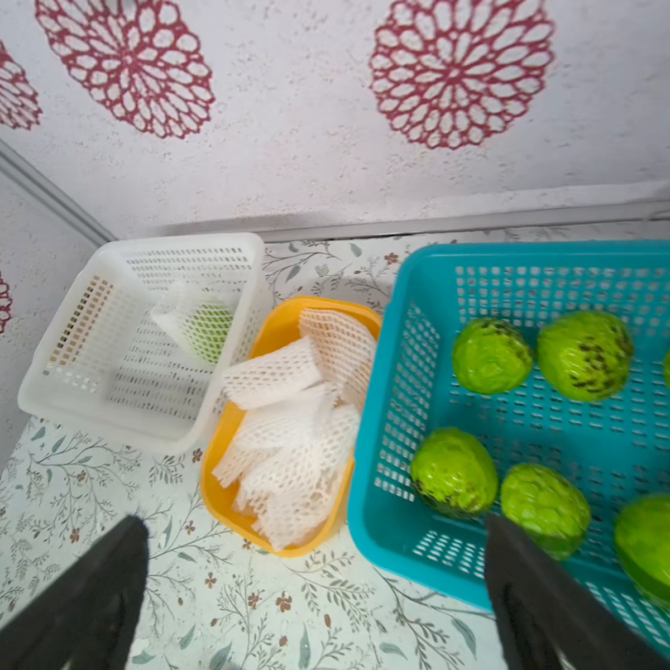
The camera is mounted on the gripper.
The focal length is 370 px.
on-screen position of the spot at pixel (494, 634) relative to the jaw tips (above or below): below
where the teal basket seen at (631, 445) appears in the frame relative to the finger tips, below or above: above
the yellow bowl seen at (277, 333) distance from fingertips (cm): 38.6
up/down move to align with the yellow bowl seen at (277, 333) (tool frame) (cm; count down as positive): 13.0
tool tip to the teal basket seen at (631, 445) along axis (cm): 18.5
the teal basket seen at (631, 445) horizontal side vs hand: right
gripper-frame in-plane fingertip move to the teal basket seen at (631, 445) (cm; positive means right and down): (26.9, 13.9)
